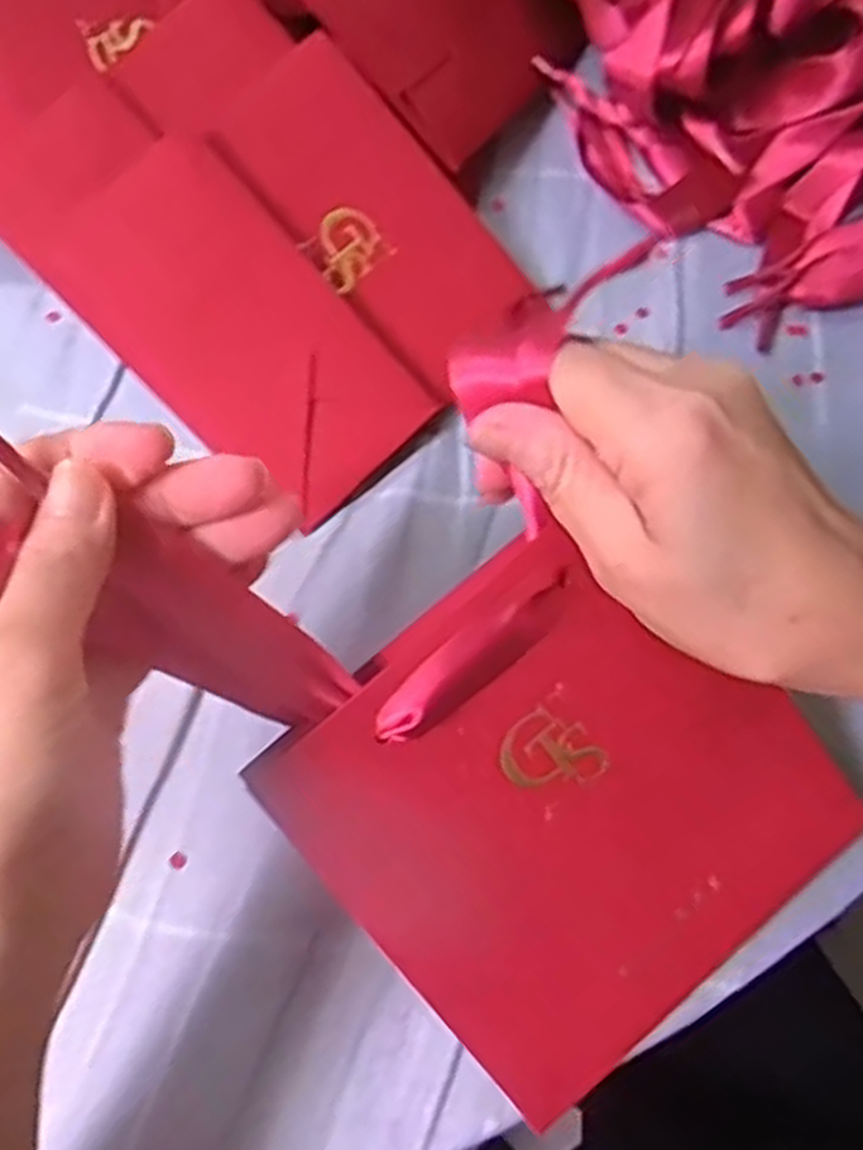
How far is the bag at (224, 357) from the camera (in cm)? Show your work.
Opposite edges: (102, 186), (372, 474)
Actual span ~ 14.5 cm
Apparent span = sqrt((372 - 102)**2 + (474 - 186)**2) = 395 px
Focal length ~ 950 px
Distance from the camera = focal length * actual span / apparent span = 950 * 14.5 / 395 = 34.9 cm
